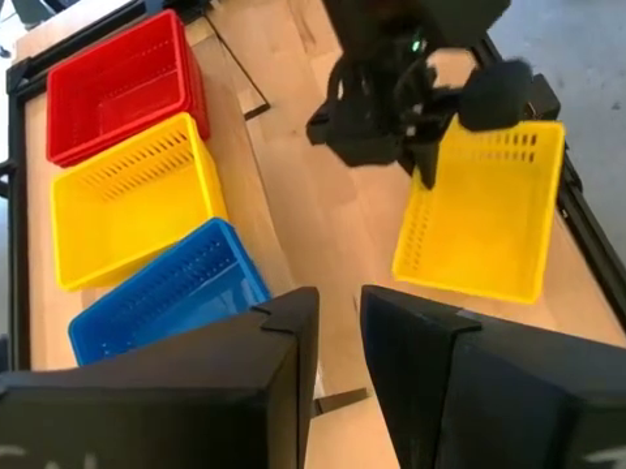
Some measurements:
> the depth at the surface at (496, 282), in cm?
44.0
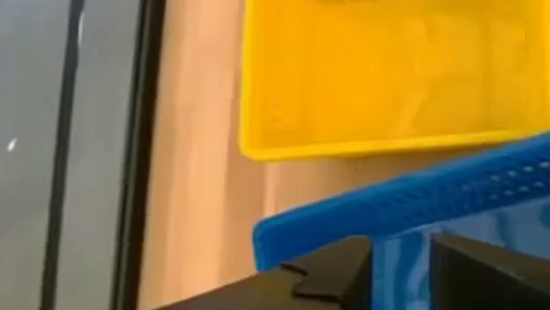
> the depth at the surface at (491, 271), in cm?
7.3
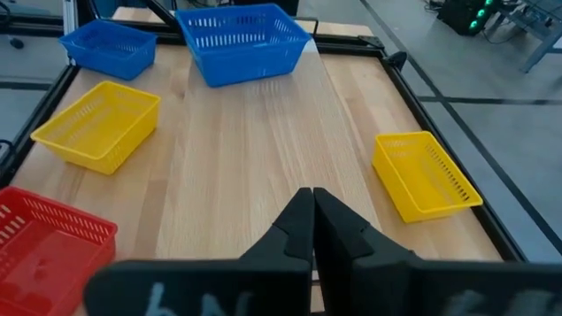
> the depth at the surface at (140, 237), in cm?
37.8
